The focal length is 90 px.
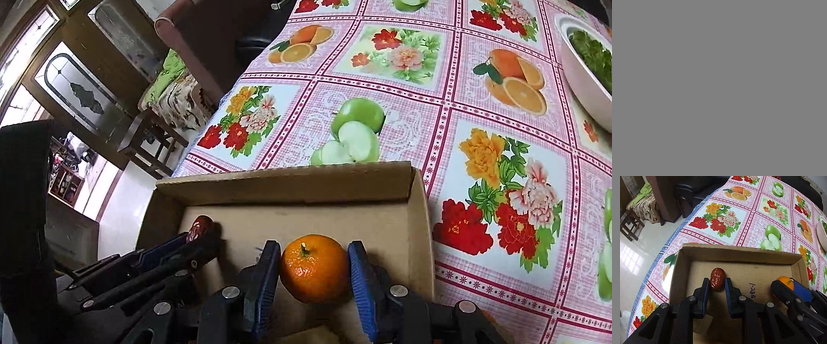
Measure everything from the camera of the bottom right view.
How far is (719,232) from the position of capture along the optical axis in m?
0.166

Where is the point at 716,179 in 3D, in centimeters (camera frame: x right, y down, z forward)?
(-6.4, -106.8, 89.0)

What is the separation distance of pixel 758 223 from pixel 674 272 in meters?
0.184

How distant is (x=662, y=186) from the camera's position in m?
0.589

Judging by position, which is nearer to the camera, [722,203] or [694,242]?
[694,242]

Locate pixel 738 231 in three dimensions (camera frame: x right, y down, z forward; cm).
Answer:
(2.9, -5.4, 17.0)

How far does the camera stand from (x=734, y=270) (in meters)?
0.138

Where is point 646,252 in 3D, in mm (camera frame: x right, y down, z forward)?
(-1063, -89, 958)

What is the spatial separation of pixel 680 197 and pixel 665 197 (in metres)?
0.191

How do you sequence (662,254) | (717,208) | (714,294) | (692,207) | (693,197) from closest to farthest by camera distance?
(714,294) → (662,254) → (717,208) → (693,197) → (692,207)

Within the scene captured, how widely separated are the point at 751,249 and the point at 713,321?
110mm

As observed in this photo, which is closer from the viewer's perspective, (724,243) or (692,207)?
(724,243)

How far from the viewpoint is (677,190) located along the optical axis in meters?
0.752

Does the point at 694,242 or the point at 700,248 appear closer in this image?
the point at 700,248

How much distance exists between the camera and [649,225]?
113.5cm

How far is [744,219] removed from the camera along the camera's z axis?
0.182 meters

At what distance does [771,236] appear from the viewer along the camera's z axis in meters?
0.172

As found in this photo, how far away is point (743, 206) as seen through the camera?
0.641 feet

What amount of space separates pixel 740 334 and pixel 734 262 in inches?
4.47

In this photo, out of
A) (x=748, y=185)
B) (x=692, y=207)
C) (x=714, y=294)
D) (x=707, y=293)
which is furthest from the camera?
(x=692, y=207)

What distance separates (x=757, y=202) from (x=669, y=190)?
1079 millimetres

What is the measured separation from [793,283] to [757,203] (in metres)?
0.212

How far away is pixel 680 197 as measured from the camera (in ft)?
2.795
